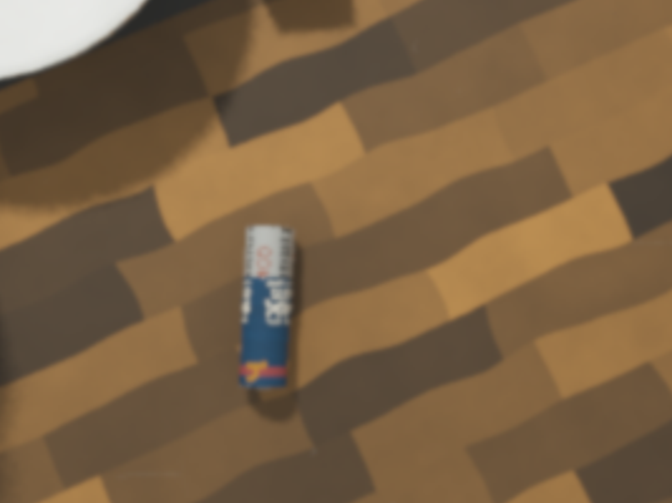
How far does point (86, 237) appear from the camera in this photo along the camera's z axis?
1.522 ft

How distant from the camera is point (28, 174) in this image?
0.465 m

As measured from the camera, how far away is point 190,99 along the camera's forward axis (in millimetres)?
469

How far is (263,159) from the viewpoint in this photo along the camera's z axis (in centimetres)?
46.7

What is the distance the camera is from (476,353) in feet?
1.518

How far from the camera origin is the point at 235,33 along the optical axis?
1.546 feet

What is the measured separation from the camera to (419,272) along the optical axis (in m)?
0.465

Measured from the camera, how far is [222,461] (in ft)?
1.502

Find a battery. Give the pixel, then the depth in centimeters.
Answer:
(265, 308), 44.2 centimeters
